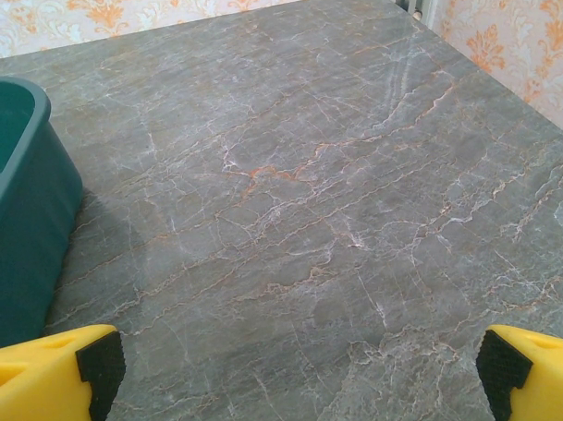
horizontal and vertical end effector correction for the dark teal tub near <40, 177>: 126 mm left / 9 mm up.
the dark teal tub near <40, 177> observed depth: 174 mm.
